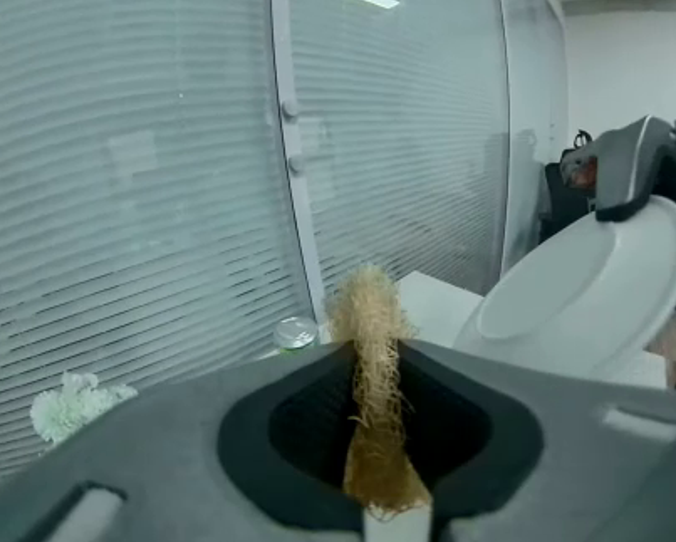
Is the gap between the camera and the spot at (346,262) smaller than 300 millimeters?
No

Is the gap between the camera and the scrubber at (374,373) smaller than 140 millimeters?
Yes

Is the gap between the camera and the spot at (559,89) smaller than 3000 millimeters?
Yes

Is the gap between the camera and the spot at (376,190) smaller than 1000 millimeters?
Yes

